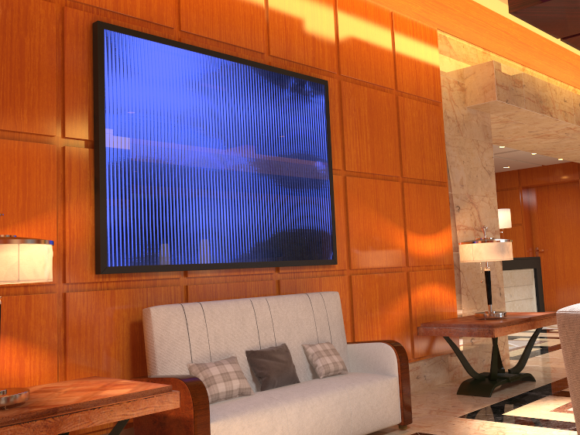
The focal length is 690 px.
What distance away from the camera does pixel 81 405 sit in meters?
2.87

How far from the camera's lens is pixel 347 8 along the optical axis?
575cm

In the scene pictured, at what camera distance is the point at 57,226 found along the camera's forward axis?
3794 mm

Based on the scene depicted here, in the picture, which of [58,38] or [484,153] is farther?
[484,153]

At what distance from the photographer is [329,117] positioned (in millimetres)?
5367

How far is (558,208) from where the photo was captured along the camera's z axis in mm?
14312

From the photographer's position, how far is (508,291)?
10.7 m

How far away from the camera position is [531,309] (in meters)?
11.2

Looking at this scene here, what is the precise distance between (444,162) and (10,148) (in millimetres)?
4214

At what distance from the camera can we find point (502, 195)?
1485cm

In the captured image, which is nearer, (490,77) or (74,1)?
(74,1)

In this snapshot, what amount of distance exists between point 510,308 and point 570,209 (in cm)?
448

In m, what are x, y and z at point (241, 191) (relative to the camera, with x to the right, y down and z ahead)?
(-0.33, -0.18, 4.65)

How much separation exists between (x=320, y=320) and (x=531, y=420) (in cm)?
159

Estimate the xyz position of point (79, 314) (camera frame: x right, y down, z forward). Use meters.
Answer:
(-1.14, 0.52, 3.82)

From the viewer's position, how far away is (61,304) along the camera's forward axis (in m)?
3.77

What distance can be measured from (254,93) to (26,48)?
1591 millimetres

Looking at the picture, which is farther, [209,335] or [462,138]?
[462,138]

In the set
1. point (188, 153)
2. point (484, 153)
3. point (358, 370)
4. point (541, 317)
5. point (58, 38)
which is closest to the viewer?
point (58, 38)

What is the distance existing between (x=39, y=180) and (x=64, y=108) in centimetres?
44

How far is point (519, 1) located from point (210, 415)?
14.5ft

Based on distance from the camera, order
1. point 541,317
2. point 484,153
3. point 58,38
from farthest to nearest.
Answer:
1. point 484,153
2. point 541,317
3. point 58,38

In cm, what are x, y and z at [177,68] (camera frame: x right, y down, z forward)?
(-71, -94, 436)
